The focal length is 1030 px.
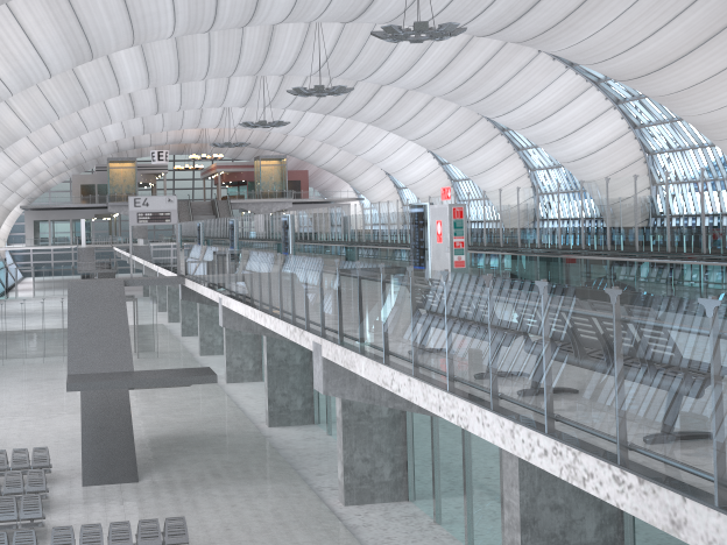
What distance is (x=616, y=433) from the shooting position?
20.8ft

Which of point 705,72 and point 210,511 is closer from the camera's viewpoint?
point 210,511

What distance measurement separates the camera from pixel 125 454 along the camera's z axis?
27.7 metres

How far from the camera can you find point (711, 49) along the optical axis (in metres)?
51.4

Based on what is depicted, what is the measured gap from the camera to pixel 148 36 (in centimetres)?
4807

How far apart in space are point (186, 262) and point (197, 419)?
678cm

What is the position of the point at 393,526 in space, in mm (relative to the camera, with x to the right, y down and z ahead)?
(621, 5493, 22777)

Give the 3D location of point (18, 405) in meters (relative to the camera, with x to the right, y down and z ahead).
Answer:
(-13.01, 5.04, 38.42)

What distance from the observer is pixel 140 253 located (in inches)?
2168

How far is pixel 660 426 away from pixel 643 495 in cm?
48

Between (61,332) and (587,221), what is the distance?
36.9 m

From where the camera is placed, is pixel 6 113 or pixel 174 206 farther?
pixel 6 113

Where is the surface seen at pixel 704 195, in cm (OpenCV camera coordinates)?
(518, -119, 1613)

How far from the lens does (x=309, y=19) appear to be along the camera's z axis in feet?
169

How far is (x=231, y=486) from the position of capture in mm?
26046

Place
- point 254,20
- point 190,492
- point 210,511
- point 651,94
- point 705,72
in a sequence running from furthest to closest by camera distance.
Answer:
point 651,94, point 705,72, point 254,20, point 190,492, point 210,511

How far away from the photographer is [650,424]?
5955 millimetres

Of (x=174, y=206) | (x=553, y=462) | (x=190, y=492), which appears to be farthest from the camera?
(x=174, y=206)

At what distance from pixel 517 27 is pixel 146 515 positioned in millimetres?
36264

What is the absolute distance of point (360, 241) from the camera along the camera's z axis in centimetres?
3530

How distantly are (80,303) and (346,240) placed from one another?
10.9 meters

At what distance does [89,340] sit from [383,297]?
59.9 ft

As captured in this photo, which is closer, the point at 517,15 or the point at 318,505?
the point at 318,505
